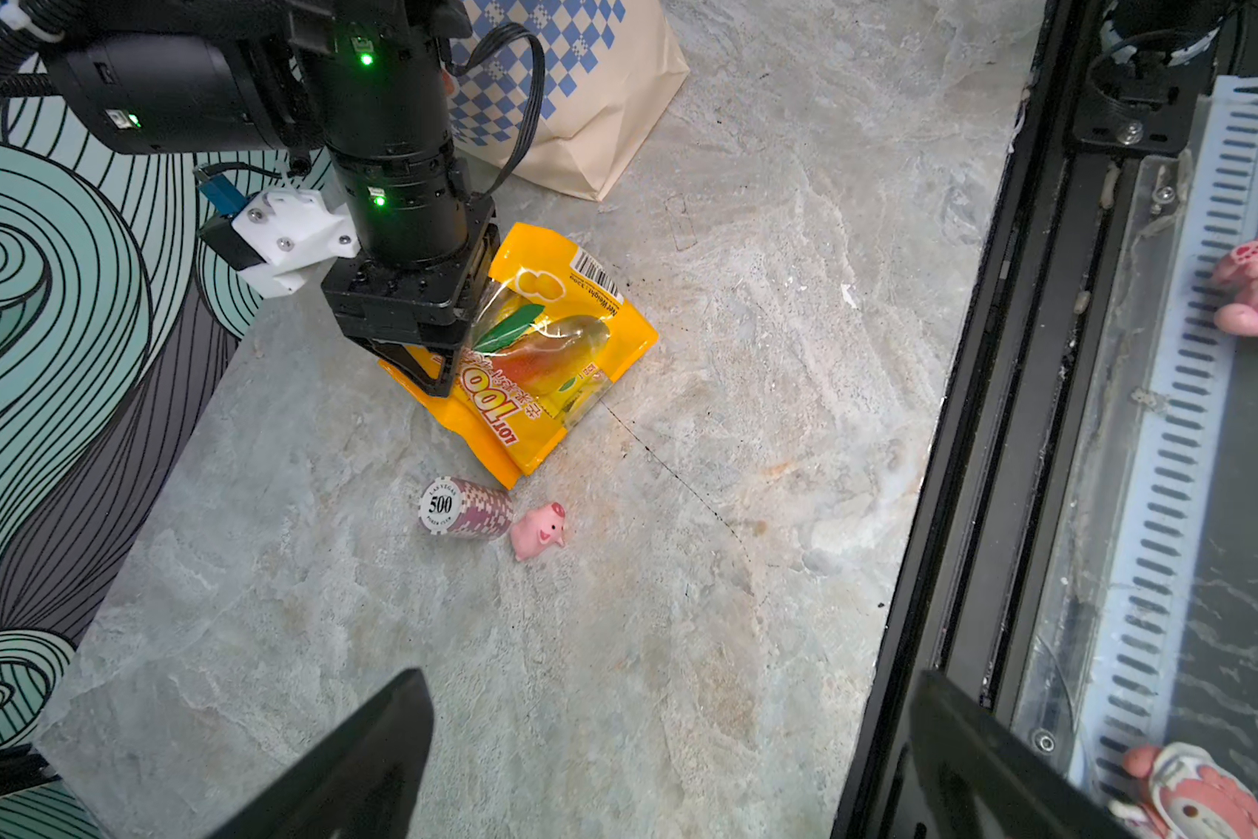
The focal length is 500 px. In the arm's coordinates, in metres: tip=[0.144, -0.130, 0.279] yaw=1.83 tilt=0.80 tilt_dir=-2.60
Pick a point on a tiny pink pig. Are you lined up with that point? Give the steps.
Tiny pink pig: at (538, 530)
Spot straight below the gripper: (771, 604)
Error right in the image ~ -0.169 m
Error up in the image ~ 0.050 m
Image right, in the arm's axes = (cos(yaw), sin(yaw)) = (cos(1.83), sin(1.83)) = (-0.256, 0.967)
Image up, in the arm's axes = (-sin(yaw), cos(yaw)) = (-0.967, -0.256)
Move = error right * image right + error up * image up = -0.169 * (-0.256, 0.967) + 0.050 * (-0.967, -0.256) = (-0.005, -0.176) m
Target = tip + move = (0.144, -0.130) + (-0.005, -0.176) = (0.139, -0.306) m
Length of the move = sqrt((-0.005)**2 + (-0.176)**2) = 0.176 m
Lined up (within 0.02 m)? 0.176 >= 0.02, so no
